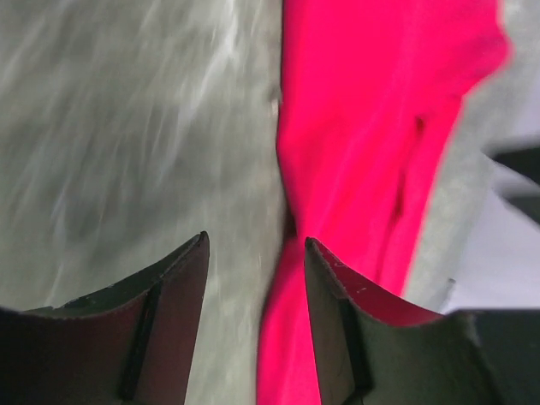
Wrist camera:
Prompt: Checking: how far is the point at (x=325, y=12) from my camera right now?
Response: 16.7 centimetres from the camera.

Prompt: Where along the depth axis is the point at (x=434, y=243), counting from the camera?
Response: About 50.0 centimetres.

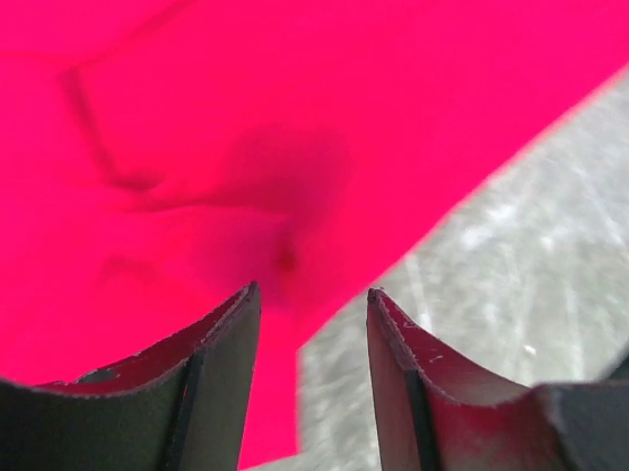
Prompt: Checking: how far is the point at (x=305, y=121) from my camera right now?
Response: 23.7 centimetres from the camera.

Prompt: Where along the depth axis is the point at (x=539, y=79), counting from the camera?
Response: About 28.7 centimetres.

